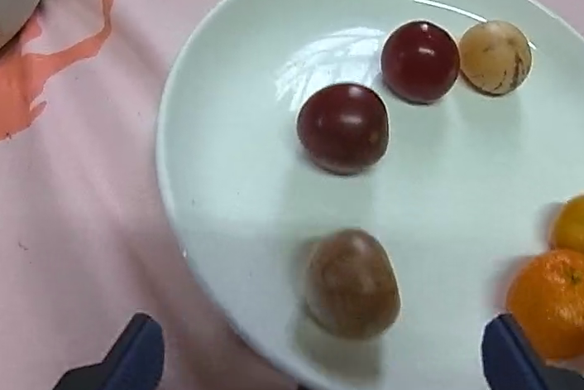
Which side of centre would the plate at (470, 184) appear on in a copy of this photo wrongly mirrored left-to-right twice, right or left?
Right
Suppose a robot must pull the plate at (470, 184), not push it, so it ends up further off-centre in the image. Which side of the plate at (470, 184) should the gripper hold, right or left?
Right
